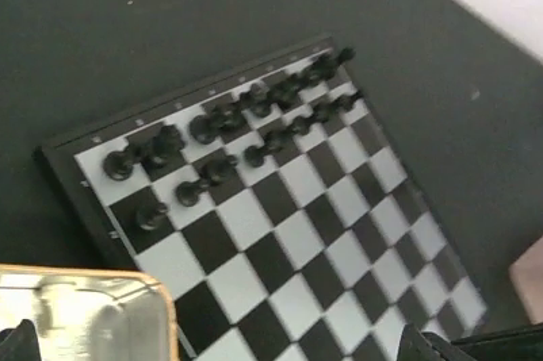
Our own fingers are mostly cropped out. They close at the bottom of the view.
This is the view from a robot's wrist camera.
required lateral move for the small black-and-white chequered board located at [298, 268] ... Right
fingertip approach offset of the small black-and-white chequered board ... 8.5 inches
